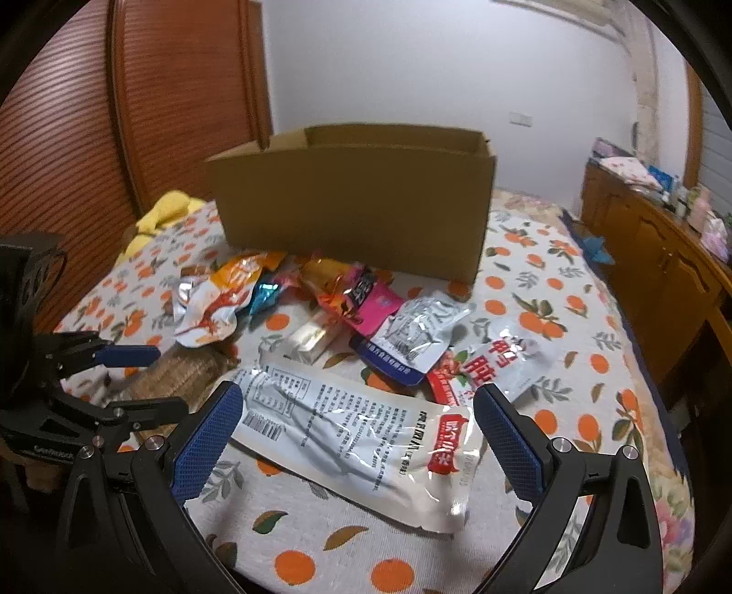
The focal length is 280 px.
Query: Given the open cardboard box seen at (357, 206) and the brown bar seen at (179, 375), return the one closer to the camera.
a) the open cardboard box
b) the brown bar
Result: b
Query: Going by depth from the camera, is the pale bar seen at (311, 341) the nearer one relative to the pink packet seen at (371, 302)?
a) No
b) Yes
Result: b
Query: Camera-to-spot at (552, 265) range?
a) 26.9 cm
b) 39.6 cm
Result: a
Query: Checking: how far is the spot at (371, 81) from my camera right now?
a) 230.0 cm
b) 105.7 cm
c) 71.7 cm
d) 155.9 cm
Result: d
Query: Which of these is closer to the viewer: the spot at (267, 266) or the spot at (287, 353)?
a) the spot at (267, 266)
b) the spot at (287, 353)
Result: b
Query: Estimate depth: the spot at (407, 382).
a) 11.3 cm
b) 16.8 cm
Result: b
